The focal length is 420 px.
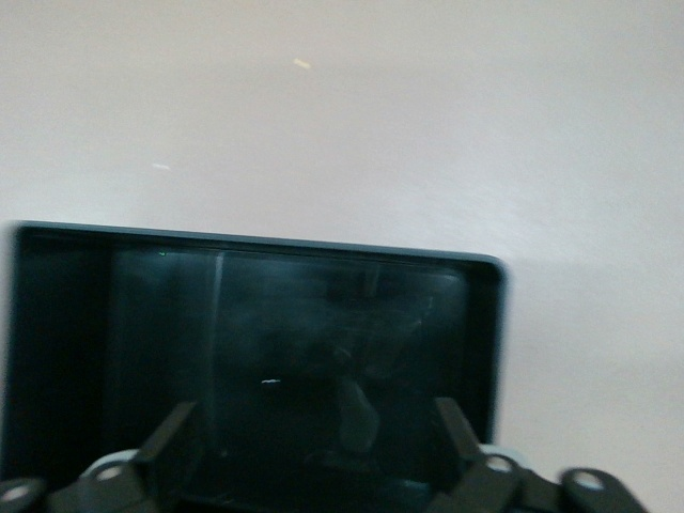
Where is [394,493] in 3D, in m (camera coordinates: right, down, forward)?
(0.038, 0.177, 0.309)

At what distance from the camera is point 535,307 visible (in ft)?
1.052

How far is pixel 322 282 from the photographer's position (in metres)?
0.316

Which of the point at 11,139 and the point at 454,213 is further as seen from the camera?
the point at 11,139

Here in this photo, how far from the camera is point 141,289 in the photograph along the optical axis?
33.7 cm

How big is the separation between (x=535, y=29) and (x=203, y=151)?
29.0 cm

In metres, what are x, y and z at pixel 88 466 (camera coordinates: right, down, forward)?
(-0.219, 0.178, 0.350)

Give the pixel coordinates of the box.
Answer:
(321, 248)

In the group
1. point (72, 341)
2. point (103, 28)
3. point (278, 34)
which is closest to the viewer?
point (72, 341)

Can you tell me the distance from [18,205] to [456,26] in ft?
1.396

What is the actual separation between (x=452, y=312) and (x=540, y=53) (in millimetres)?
214

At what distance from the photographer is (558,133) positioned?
319 mm

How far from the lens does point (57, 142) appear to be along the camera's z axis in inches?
15.03

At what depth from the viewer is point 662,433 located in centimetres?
30.7

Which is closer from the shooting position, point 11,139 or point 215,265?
point 215,265

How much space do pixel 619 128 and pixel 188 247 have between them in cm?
34.6

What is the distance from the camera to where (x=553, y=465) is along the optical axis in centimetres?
31.8

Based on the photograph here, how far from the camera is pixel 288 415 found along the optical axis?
0.320 m
